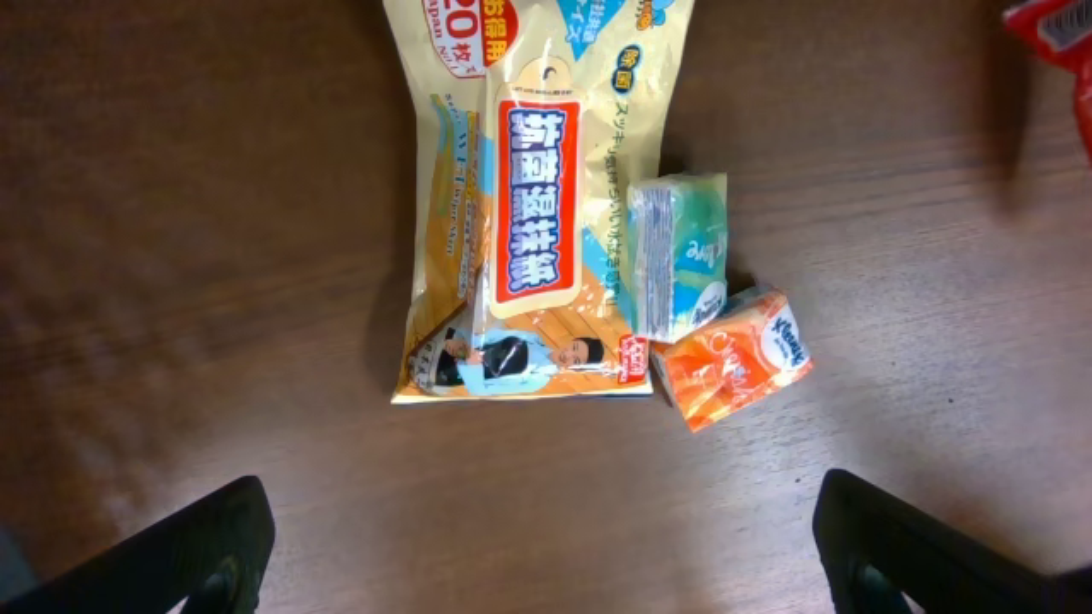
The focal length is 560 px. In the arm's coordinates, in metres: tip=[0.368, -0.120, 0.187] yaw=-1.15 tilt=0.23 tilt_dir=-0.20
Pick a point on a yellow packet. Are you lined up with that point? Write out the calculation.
Yellow packet: pixel (538, 188)
Where the gripper would land: (498, 292)
Error right in the image ≈ 0.017 m
Error up in the image ≈ 0.044 m
Image right, in the arm's axes = (cos(yaw), sin(yaw)) = (cos(-1.15), sin(-1.15)) = (0.408, -0.913)
Image up, in the arm's axes = (-sin(yaw), cos(yaw)) = (0.913, 0.408)
Move = error right * image right + error up * image up = 0.017 * (0.408, -0.913) + 0.044 * (0.913, 0.408) = (0.047, 0.002) m
Goal = tip + move = (0.368, -0.120) + (0.047, 0.002) = (0.415, -0.118) m
Length of the move = sqrt(0.047^2 + 0.002^2) = 0.047 m
Lined up (within 0.02 m)? 0.047 >= 0.02, so no
